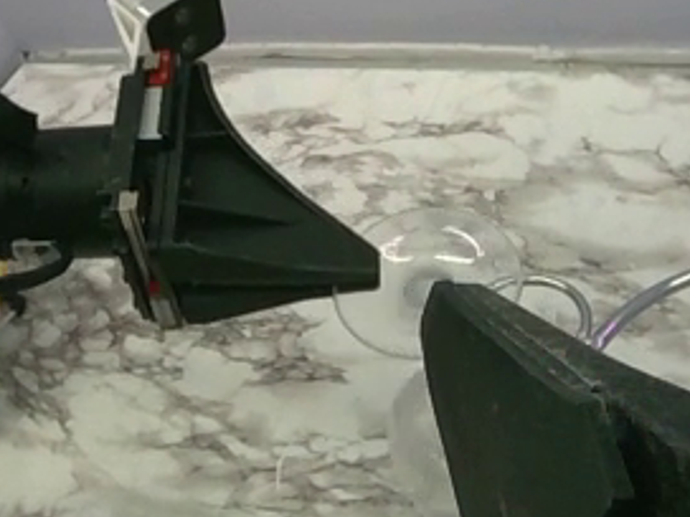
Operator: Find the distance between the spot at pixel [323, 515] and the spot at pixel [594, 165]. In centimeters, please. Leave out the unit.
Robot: 32.5
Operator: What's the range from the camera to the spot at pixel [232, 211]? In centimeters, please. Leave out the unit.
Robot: 38.2
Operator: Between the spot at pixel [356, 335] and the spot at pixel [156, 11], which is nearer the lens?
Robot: spot at pixel [156, 11]
